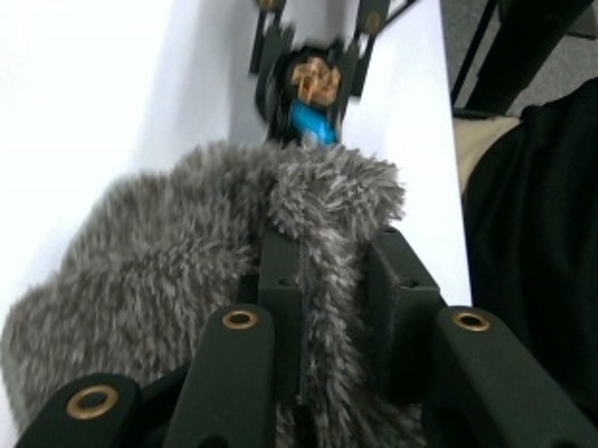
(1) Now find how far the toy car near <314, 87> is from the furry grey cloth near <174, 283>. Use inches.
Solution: Looks like 3.3 in.
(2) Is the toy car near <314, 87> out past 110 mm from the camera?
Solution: Yes
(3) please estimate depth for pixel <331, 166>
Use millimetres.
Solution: Estimated at 103 mm.
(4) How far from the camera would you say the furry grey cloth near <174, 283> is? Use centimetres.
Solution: I'd estimate 10.2 cm.
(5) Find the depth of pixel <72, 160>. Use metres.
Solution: Its depth is about 0.191 m.
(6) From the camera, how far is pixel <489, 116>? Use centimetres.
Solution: Roughly 38.5 cm from the viewpoint.
